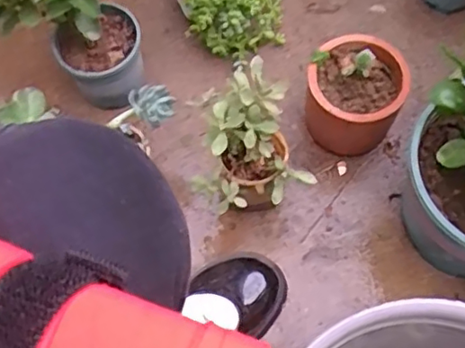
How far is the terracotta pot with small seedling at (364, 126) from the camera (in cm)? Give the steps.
Opposite edges: (357, 33), (357, 156)
True span ≈ 15.8 cm
Span in the image = 156 − 33 = 123 px
Focal length ≈ 600 px
Depth = focal length × true span / span in the image = 600 × 15.8 / 123 = 77.1 cm
